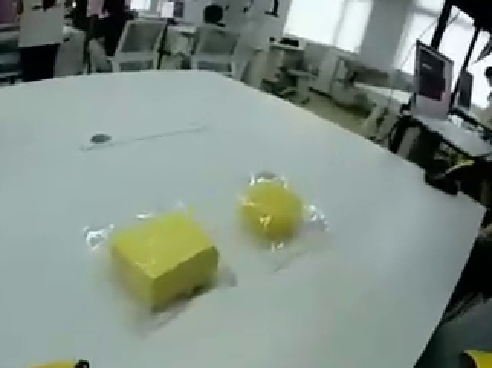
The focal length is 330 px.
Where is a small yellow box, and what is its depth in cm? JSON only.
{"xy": [165, 258], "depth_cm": 27.6}
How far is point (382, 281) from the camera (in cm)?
38.7
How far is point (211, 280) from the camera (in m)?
0.33
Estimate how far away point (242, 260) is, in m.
0.36
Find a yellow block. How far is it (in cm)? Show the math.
Pixel: (271, 208)
Edge pixels: (242, 211), (301, 211)
Span in the image = 301 - 242 = 59 px
Real span ~ 7.6 cm
Distance from the camera = focal length * real span / span in the image = 330 * 7.6 / 59 = 42.5 cm
